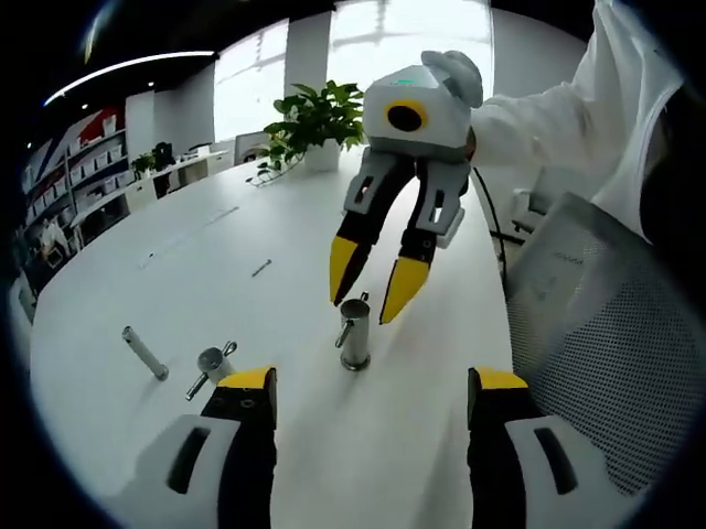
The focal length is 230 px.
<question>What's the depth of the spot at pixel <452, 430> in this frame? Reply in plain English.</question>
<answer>The spot at pixel <452, 430> is at a depth of 13.9 cm.</answer>
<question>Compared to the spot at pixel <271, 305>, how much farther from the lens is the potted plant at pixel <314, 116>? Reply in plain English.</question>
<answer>The camera's distance to the potted plant at pixel <314, 116> is greater than its distance to the spot at pixel <271, 305> by 42.8 cm.</answer>
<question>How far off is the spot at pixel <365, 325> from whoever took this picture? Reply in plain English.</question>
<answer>The spot at pixel <365, 325> has a depth from the camera of 15.7 cm.</answer>
